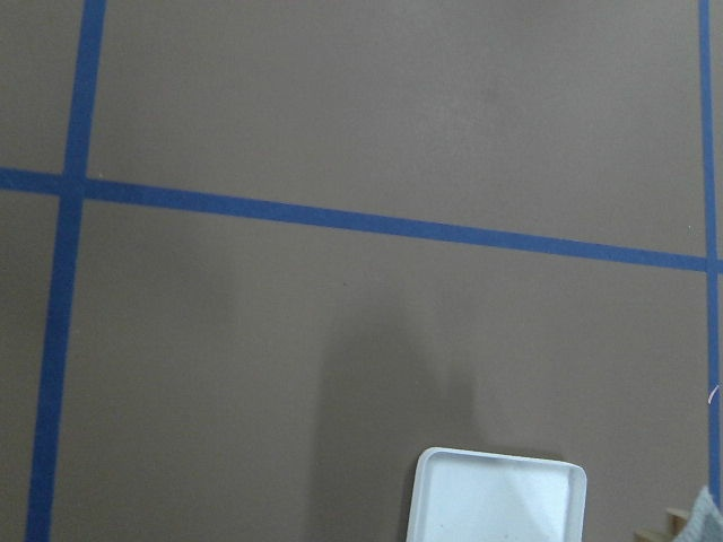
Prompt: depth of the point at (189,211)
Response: 26.7 cm

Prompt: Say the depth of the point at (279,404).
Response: 27.2 cm

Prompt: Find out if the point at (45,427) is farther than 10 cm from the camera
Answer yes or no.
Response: Yes

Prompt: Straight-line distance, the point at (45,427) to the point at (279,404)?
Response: 10.7 cm

